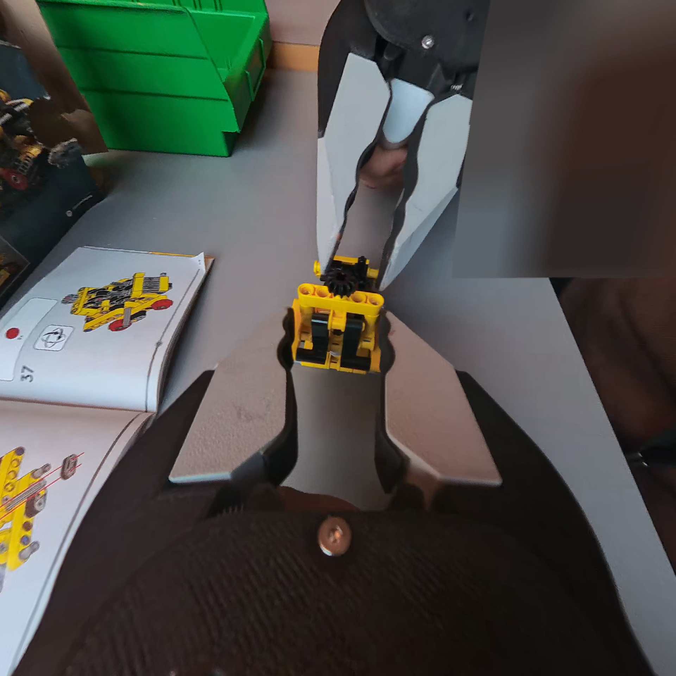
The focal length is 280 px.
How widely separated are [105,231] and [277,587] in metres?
0.281

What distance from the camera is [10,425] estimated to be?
14.0 centimetres

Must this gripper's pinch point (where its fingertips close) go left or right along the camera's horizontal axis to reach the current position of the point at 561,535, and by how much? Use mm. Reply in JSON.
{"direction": "right", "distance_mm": 42}

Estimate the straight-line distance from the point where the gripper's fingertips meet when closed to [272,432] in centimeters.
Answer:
9.0

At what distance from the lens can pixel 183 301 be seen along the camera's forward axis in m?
0.188

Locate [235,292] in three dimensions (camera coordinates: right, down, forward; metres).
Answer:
(-0.074, -0.033, 0.205)

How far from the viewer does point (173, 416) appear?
3.02 inches

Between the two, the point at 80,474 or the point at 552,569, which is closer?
the point at 552,569

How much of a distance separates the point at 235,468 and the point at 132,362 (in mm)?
136

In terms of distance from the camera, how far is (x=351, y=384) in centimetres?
17.6

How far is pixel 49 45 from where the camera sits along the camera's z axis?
0.181 meters

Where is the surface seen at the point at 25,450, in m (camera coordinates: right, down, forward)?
(-0.146, 0.053, 0.132)

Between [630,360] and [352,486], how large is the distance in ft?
0.659

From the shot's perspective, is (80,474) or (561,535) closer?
(561,535)

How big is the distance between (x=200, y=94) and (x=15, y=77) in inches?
4.34

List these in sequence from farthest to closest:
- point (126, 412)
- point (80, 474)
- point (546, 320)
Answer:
point (546, 320) > point (126, 412) > point (80, 474)

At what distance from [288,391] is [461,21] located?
18.6 cm

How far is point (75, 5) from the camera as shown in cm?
18.4

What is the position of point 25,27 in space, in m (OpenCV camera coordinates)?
(-0.191, -0.189, 0.173)

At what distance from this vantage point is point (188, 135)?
26.0 cm

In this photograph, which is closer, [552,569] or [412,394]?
[552,569]

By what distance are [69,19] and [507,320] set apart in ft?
1.198

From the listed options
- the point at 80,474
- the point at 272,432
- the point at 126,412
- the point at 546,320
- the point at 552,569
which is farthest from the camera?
the point at 546,320

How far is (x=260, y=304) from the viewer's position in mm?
201

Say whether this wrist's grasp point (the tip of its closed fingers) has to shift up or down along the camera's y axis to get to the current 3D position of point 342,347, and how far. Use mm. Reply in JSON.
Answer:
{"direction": "down", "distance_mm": 20}

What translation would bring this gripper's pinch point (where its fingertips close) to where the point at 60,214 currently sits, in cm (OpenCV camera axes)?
(-20.8, -7.8, 6.1)

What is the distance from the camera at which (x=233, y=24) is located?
324mm
